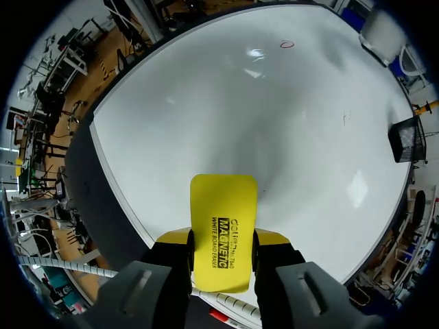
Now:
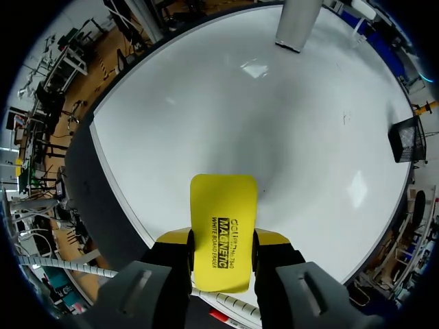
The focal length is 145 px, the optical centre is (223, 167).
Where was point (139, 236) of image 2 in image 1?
[139, 236]
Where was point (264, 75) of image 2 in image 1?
[263, 76]
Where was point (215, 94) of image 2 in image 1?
[215, 95]
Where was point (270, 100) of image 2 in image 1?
[270, 101]
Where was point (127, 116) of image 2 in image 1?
[127, 117]
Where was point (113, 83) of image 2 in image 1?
[113, 83]
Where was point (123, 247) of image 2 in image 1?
[123, 247]
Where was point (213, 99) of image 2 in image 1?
[213, 99]
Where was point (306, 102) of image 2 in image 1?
[305, 103]
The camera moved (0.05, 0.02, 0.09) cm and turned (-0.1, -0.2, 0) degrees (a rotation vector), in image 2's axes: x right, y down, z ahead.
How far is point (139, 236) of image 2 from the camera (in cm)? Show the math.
Match in image 1: (139, 236)
Lens distortion: too large to triangulate
Depth by eye ~ 17.0 cm
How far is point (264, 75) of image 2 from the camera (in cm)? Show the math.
Match in image 1: (263, 76)
Lens distortion: too large to triangulate
Depth by eye ~ 16.7 cm
